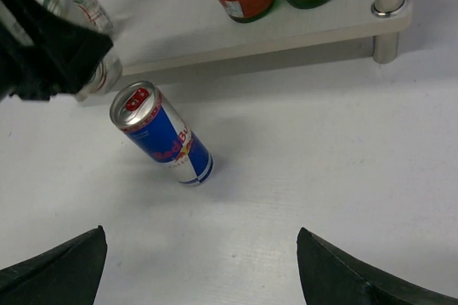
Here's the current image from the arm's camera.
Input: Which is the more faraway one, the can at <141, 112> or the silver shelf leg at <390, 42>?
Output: silver shelf leg
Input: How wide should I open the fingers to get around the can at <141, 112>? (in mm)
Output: 48
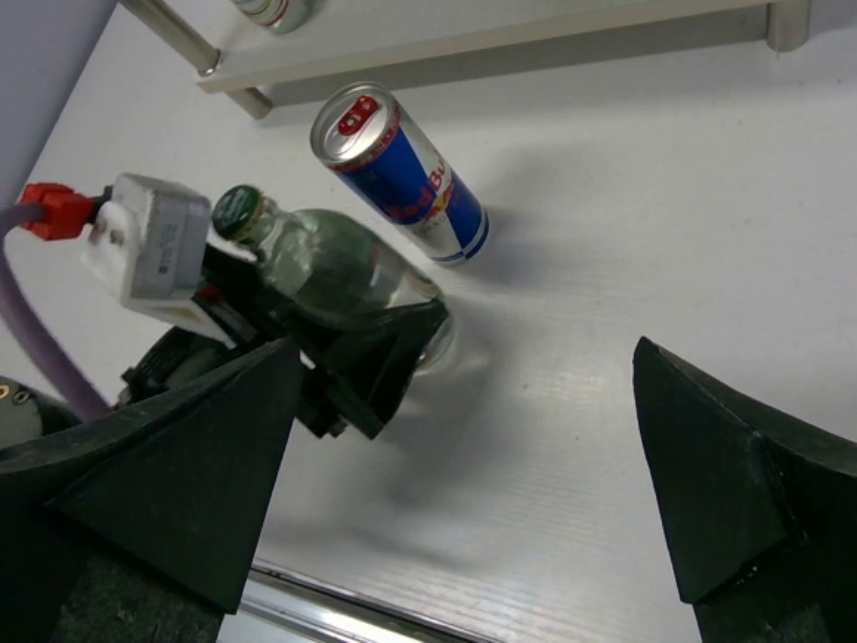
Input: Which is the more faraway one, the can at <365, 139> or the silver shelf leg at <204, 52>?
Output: silver shelf leg
